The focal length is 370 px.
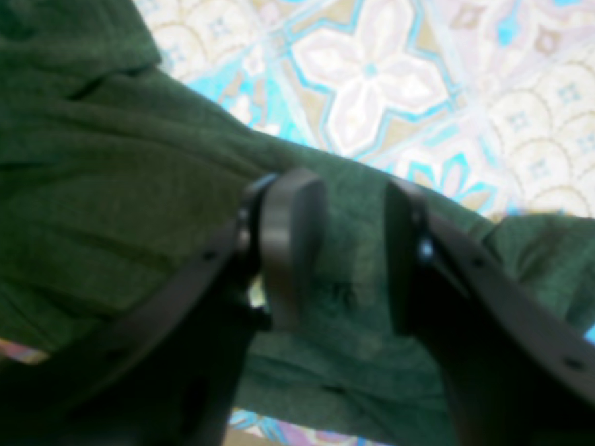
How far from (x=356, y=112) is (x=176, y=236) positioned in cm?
10.9

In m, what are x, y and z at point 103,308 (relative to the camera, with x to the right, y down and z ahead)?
(-0.091, 0.041, 0.187)

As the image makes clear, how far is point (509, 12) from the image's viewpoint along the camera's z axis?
17.7 centimetres

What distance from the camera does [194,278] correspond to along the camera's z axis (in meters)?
0.078

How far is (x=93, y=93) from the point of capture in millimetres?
204

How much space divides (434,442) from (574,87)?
199 mm

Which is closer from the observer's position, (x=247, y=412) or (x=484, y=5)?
(x=484, y=5)

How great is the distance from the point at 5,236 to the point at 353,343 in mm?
191

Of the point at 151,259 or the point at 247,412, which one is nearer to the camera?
the point at 151,259

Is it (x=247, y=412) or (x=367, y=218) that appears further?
(x=247, y=412)

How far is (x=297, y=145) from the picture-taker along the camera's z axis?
19.1 cm

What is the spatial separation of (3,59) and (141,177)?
10.6 centimetres

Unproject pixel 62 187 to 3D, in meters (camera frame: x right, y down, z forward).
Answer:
(-0.120, -0.018, 0.206)

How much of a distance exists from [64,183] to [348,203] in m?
0.148

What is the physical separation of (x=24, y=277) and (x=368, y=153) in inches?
7.56

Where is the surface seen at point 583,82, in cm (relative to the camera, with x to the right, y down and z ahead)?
(15.0, -7.4, 17.7)

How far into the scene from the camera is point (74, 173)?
0.203 metres

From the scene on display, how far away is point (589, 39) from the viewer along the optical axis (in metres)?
0.174

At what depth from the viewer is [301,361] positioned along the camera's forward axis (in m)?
0.193

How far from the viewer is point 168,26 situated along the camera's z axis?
20.2cm

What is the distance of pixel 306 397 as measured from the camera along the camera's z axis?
203 millimetres
